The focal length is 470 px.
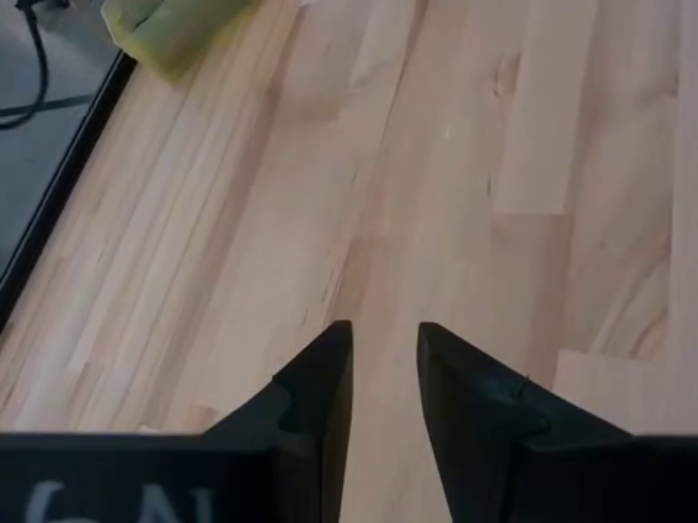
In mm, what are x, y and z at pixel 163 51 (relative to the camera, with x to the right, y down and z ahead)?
(-206, -233, 521)

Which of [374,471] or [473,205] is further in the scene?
[473,205]

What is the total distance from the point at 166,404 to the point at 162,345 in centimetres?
5.0

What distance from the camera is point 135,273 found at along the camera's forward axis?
1.402 feet

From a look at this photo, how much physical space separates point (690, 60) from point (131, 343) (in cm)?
44.6

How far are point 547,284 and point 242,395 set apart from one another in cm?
21.0

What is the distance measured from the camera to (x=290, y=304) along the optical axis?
33.7cm

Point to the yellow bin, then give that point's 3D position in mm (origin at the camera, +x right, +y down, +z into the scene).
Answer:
(172,31), at (-193, -252, 512)

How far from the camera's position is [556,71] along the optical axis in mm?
320

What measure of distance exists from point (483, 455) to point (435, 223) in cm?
25.1

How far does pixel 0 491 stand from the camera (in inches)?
1.36

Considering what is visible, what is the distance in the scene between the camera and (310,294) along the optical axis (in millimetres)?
333

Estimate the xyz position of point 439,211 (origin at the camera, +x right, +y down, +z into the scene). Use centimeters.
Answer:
(6.0, -3.3, 31.4)

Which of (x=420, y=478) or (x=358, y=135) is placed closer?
(x=420, y=478)

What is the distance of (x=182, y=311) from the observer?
382mm

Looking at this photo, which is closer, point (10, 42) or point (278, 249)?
point (278, 249)

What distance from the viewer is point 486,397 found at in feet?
0.227

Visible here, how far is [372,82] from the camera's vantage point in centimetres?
39.3
